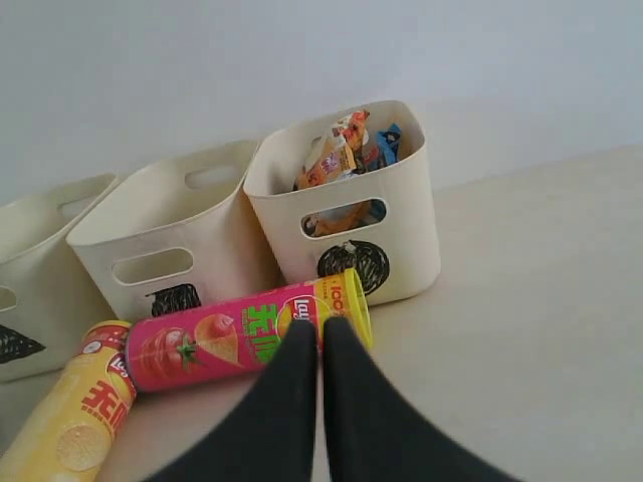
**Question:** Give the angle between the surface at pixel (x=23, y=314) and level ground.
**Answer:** 89 deg.

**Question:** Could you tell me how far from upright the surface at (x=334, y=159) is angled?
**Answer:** 43 deg.

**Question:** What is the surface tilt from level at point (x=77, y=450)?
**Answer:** 73 deg.

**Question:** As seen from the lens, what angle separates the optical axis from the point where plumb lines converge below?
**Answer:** 62 deg.

